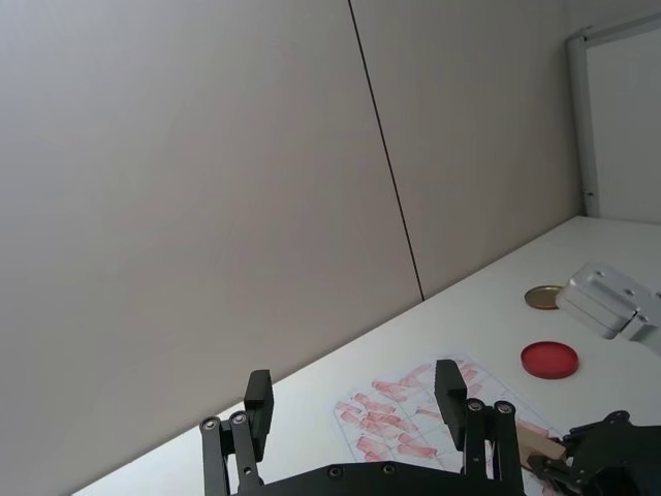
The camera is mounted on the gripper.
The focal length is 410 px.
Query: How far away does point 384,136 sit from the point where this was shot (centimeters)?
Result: 65cm
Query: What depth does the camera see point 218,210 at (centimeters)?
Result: 55cm
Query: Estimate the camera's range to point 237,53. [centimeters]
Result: 53cm
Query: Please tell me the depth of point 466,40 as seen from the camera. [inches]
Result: 27in
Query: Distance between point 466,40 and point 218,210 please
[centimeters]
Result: 51cm
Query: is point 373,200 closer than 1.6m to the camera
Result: yes
